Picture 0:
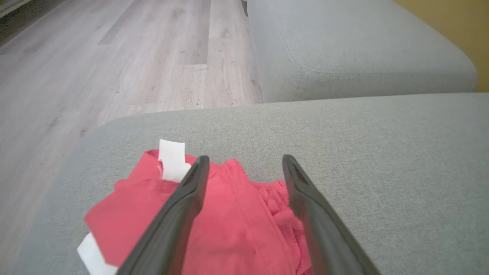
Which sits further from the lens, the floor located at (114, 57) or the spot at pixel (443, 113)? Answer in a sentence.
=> It's the floor located at (114, 57).
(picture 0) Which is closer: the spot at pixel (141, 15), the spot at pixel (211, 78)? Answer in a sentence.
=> The spot at pixel (211, 78) is closer.
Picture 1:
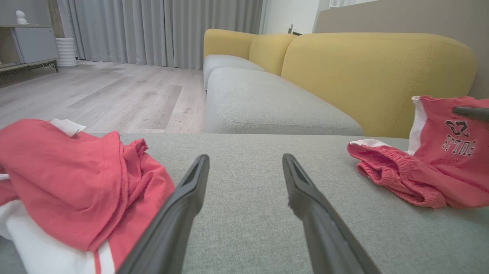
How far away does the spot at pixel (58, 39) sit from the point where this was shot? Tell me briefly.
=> 209.7 centimeters.
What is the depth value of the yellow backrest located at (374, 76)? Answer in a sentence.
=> It's about 71.7 centimeters away.
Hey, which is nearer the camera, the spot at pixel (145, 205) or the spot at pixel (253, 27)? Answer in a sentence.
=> The closer one is the spot at pixel (145, 205).
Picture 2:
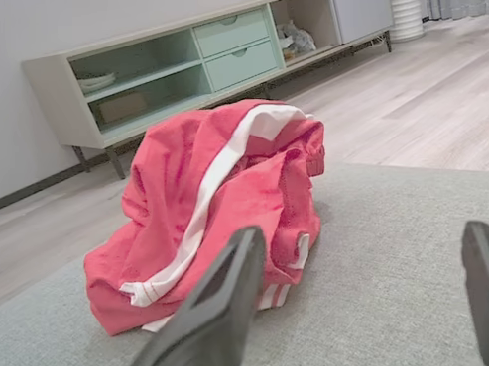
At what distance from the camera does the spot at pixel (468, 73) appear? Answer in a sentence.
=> The spot at pixel (468, 73) sits about 208.2 centimeters away.
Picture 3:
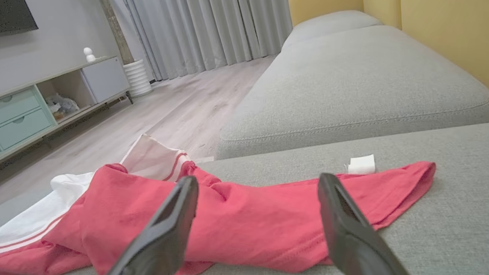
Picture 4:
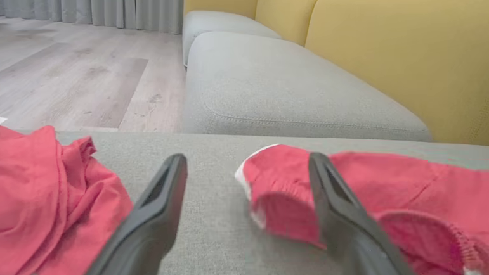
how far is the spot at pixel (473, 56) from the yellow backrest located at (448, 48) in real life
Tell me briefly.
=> 7.4 centimeters
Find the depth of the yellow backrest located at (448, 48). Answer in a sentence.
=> The depth is 75.9 centimeters.
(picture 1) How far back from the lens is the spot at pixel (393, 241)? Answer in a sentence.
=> It's 19.2 centimeters away.
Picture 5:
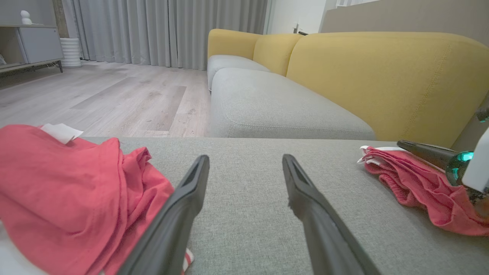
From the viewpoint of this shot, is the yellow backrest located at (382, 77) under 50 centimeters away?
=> no
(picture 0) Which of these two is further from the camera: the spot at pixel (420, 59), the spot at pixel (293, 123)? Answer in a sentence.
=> The spot at pixel (420, 59) is further.
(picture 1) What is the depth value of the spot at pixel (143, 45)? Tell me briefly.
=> 299.1 centimeters.
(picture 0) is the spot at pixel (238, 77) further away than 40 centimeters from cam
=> yes
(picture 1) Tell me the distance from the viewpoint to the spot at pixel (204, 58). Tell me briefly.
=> Close to 252.7 centimeters.
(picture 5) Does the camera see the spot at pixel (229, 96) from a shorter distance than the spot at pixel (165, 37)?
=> yes
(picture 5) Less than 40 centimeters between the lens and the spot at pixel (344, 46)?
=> no
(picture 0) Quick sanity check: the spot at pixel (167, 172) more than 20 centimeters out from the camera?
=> no
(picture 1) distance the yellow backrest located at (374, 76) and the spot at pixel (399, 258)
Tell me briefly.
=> Roughly 75.2 centimeters in a straight line.
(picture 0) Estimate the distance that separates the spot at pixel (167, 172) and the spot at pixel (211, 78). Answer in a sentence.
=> The distance is about 90.2 centimeters.
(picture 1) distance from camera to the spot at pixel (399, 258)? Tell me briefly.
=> Estimated at 17.8 centimeters.
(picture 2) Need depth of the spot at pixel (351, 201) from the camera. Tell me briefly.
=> About 43.6 centimeters.
